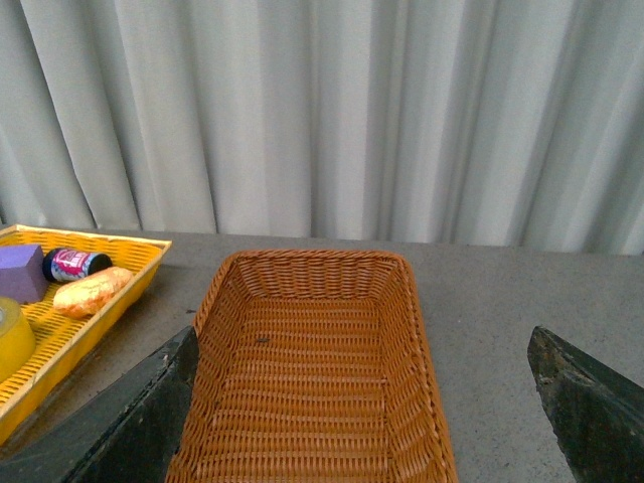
- hand lateral shift for the basket at (316, 389): 15 millimetres left.
- forward gap from fingertips along the approach axis to the basket at (316, 389): 204 millimetres.
